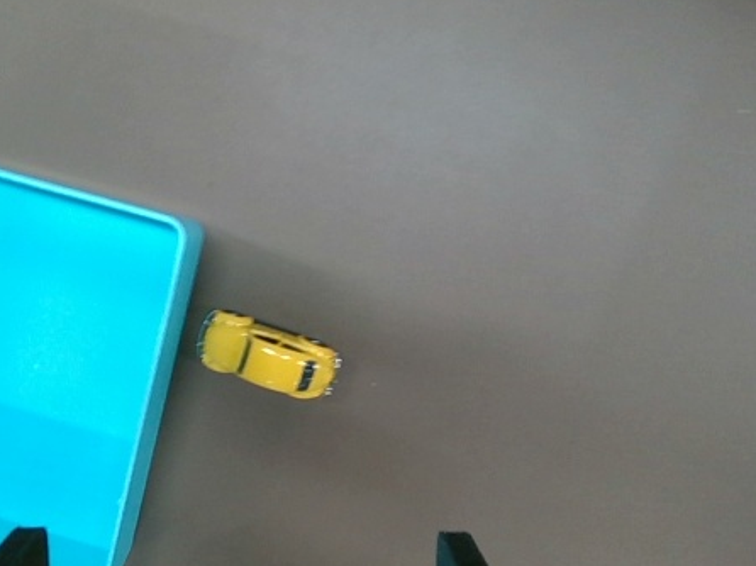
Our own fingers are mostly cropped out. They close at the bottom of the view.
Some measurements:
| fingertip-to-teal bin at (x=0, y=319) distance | 450 mm. |
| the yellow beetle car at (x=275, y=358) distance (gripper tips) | 329 mm. |
